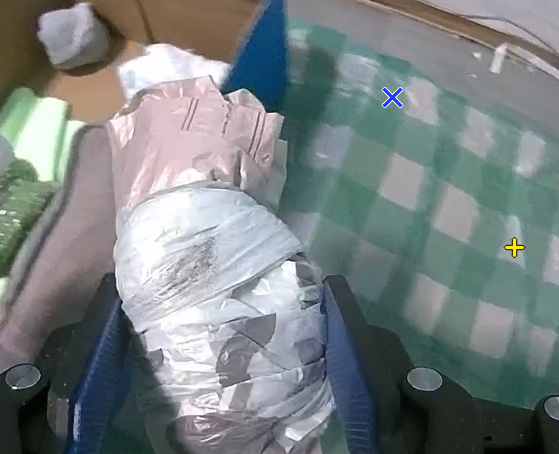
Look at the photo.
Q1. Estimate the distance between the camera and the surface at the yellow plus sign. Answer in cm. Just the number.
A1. 31.9

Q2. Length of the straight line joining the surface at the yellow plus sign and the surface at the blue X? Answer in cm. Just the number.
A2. 14.3

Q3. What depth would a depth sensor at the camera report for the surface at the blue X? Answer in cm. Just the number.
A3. 34.1

